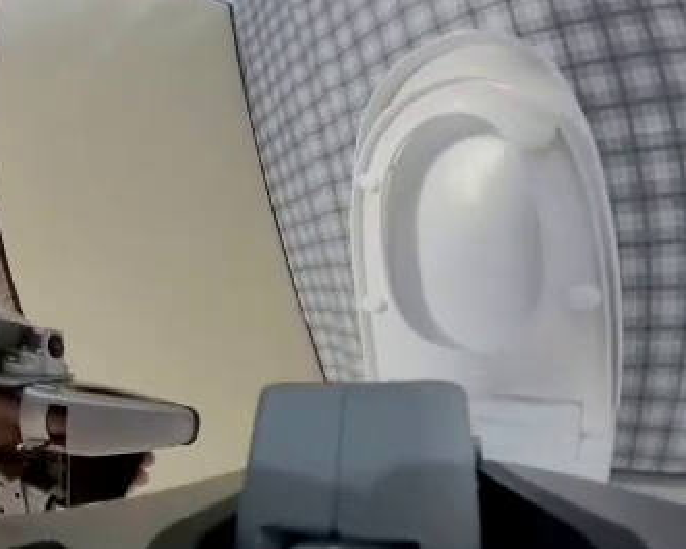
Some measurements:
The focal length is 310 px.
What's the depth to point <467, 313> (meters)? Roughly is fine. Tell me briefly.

Relative to the camera, point <467, 313> sits at a depth of 0.44m.

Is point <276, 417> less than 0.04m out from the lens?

No.

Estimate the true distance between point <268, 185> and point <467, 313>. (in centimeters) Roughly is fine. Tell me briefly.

Measured point to point, point <268, 185> and point <467, 313> are 99cm apart.

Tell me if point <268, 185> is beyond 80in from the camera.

No.

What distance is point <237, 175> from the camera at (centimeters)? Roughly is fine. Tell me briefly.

Point <237, 175> lies at roughly 112cm from the camera.

